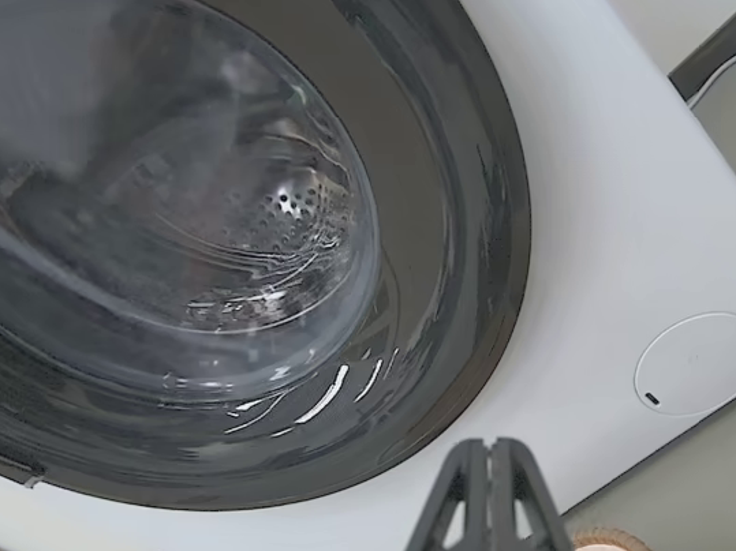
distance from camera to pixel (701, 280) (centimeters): 51.2
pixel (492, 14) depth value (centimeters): 42.6
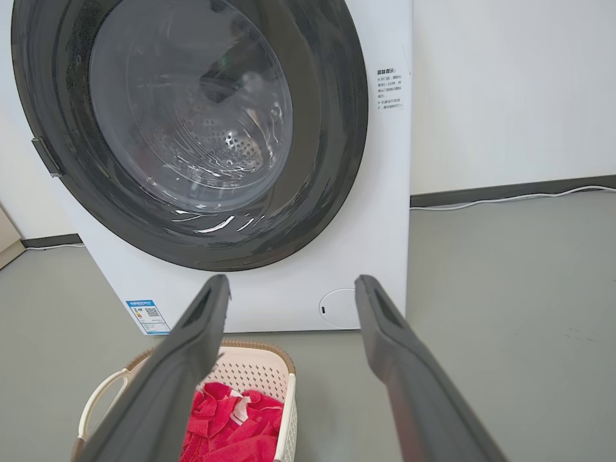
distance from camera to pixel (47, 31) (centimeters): 39.3
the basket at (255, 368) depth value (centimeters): 52.8
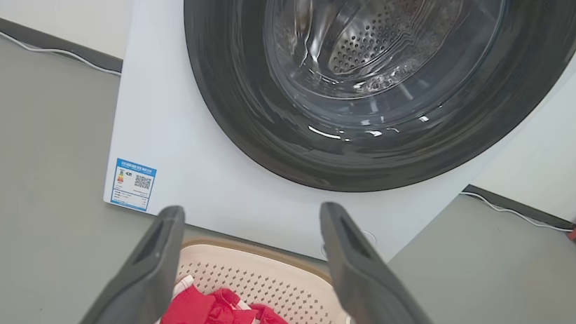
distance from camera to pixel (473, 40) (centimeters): 51.2
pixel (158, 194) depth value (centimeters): 64.0
